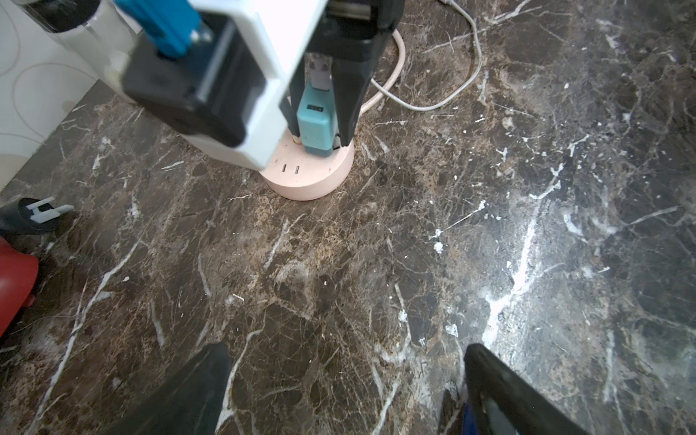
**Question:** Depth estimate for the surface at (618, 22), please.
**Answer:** Roughly 10.9 inches.

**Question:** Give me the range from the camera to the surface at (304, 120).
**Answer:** Roughly 7.1 inches.

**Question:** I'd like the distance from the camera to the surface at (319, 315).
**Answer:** Roughly 8.2 inches.

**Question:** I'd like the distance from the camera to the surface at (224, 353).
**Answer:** Roughly 3.7 inches.

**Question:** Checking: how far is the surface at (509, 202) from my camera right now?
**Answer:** Roughly 8.8 inches.

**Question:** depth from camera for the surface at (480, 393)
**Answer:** Roughly 3.3 inches.

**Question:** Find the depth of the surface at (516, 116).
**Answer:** Roughly 9.9 inches.

